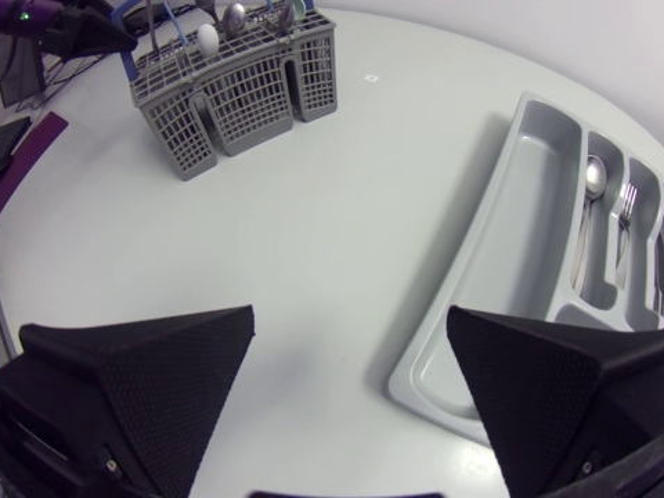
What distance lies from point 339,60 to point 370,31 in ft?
0.46

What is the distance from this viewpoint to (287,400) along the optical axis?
219mm

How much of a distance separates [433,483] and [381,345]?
0.12m

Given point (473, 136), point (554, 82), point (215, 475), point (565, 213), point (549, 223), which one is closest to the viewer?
point (215, 475)

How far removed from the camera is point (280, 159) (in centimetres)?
33.5

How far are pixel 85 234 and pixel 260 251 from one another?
26.0 cm

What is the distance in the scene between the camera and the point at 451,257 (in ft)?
0.86

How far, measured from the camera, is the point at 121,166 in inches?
14.43

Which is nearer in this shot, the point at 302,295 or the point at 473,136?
the point at 302,295

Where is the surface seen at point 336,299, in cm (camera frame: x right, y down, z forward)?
(0.4, 4.1, 25.5)

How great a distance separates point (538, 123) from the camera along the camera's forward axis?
30.0 centimetres

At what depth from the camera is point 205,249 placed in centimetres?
28.8

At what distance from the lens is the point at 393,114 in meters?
0.36

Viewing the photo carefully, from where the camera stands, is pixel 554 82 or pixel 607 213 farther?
pixel 554 82

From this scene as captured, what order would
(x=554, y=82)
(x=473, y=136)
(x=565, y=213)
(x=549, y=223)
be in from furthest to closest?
(x=554, y=82), (x=473, y=136), (x=549, y=223), (x=565, y=213)

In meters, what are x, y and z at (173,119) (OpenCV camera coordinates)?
(-0.159, -0.125, 0.264)

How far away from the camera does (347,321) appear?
0.805 ft

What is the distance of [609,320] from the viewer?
172mm

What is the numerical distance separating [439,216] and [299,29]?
0.23 m

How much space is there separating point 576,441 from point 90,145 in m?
0.64

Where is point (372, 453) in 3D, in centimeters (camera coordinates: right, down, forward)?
(2.7, 15.0, 19.5)

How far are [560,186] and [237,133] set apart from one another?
0.36 meters
